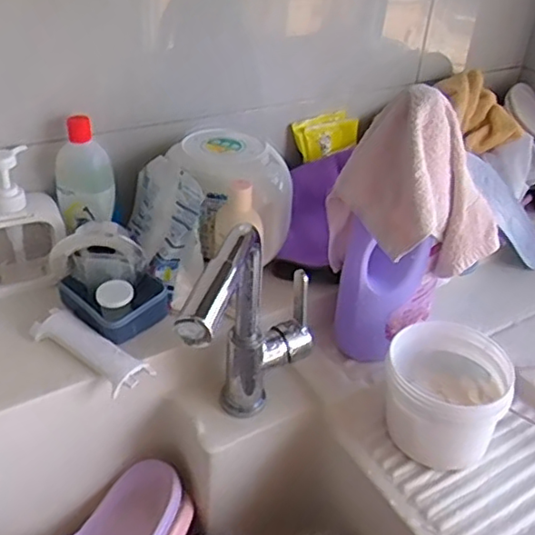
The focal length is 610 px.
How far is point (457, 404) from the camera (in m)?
0.601
